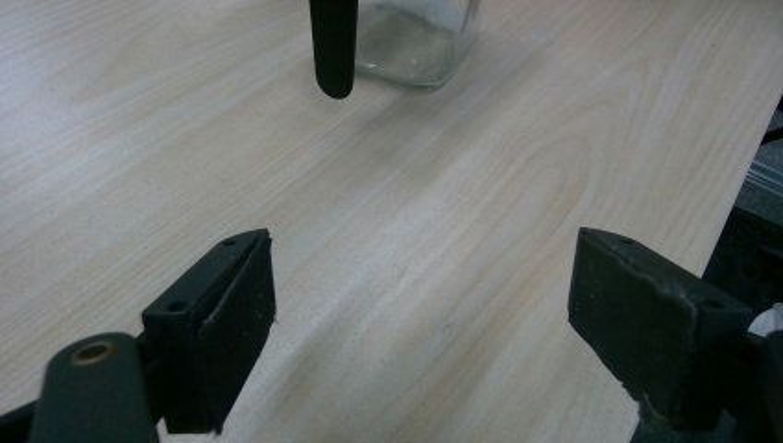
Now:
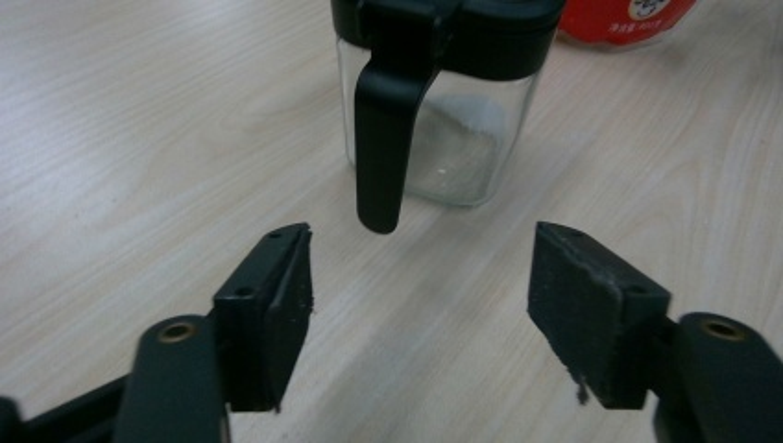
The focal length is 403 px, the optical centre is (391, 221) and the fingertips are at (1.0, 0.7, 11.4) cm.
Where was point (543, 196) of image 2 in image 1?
[499, 84]
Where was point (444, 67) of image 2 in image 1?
out of view
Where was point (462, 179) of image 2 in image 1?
[423, 67]
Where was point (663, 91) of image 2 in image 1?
[626, 2]
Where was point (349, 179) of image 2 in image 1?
[312, 63]
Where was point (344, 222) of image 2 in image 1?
[308, 100]
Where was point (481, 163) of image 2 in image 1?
[440, 53]
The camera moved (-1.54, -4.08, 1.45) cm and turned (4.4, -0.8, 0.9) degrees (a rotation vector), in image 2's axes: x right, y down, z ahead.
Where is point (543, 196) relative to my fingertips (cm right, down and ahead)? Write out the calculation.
In image 1: (499, 84)
Lens distortion: small
Without the rotation = (499, 84) rotated by (-4.4, 0.8, -0.9) degrees = (501, 116)
Disparity in y = 116 - 196 = -80 px
Pixels from centre = 116 - 221 = -105 px
Depth = (focal length × move down - pixels from centre × move ahead) / disparity = (403 × (-4.08) - (-105) × 1.45) / (-80) = (-1644.24 - (-152.25)) / (-80) = -1491.99 / (-80) = 18.6 cm
Right of the camera = (x - centre x) × depth / focal length = (543 - 391) × 18.6 / 403 = 7.0 cm
Down from the camera = (y - centre y) × depth / focal length = (196 - 221) × 18.6 / 403 = -1.2 cm
Offset = (right, down, depth) - fingertips = (7.0, -1.2, 18.6) - (1.0, 0.7, 11.4) = (6.0, -1.9, 7.2) cm
Is that point where the fingertips would close? no
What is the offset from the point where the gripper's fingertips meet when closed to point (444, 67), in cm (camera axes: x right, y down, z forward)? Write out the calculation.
In image 1: out of view, so can't triangulate
Depth by eye ≈ 12.3 cm
Right of the camera = (x - centre x) × depth / focal length = (444 - 391) × 12.3 / 403 = 1.6 cm
Down from the camera = (y - centre y) × depth / focal length = (67 - 221) × 12.3 / 403 = -4.7 cm
Offset = (right, down, depth) - fingertips = (1.6, -4.7, 12.3) - (1.0, 0.7, 11.4) = (0.6, -5.4, 0.9) cm
Is that point where the fingertips would close? no
